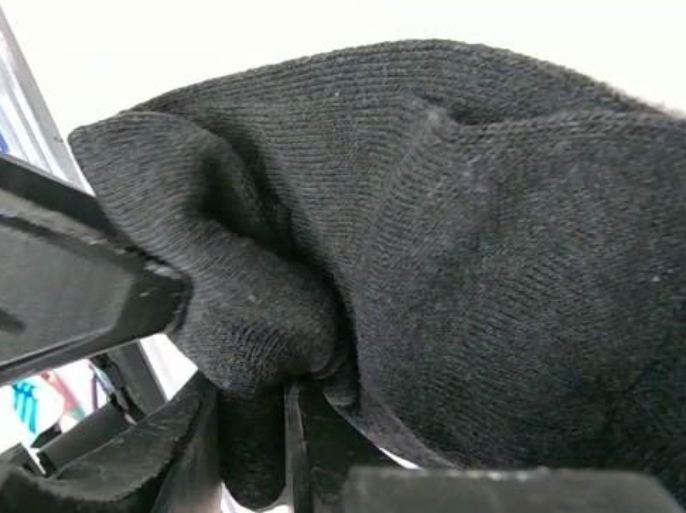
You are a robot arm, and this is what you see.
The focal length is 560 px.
Straight-line range from the fingertips to the soft black fabric sock: 8 cm.
